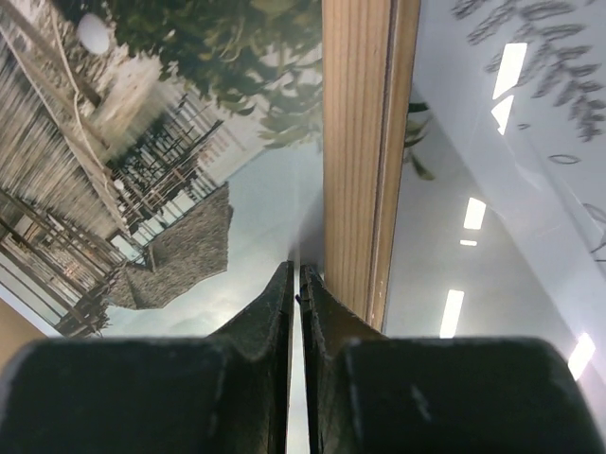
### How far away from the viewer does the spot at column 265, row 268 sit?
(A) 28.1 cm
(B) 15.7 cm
B

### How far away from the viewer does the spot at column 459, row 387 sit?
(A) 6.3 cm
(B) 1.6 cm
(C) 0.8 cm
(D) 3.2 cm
D

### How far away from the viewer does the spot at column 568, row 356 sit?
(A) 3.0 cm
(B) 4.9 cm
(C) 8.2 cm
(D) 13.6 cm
D

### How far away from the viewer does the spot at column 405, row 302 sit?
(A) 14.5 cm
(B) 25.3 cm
A

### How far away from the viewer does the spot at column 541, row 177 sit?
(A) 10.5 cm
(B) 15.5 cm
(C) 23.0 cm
A

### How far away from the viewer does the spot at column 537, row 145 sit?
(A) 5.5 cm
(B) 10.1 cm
B

